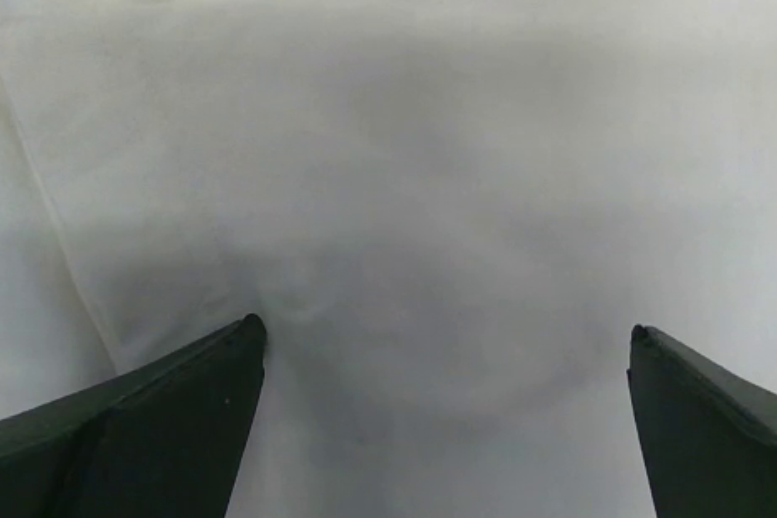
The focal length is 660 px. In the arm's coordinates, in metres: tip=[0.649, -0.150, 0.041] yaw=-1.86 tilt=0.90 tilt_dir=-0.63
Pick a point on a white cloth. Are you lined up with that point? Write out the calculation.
White cloth: at (464, 116)
Going straight down, the gripper lands at: (415, 325)
Offset right in the picture: about 0.011 m
Offset up in the picture: about 0.053 m
Picture right, in the arm's axes = (cos(yaw), sin(yaw)) = (cos(-1.86), sin(-1.86)) = (-0.285, -0.958)
Picture up, in the arm's axes = (-sin(yaw), cos(yaw)) = (0.958, -0.285)
Move = offset right * picture right + offset up * picture up = 0.011 * (-0.285, -0.958) + 0.053 * (0.958, -0.285) = (0.048, -0.026) m
Goal = tip + move = (0.649, -0.150) + (0.048, -0.026) = (0.697, -0.176) m
Length of the move = sqrt(0.048^2 + (-0.026)^2) = 0.055 m
Lined up (within 0.02 m)? 0.055 >= 0.02, so no
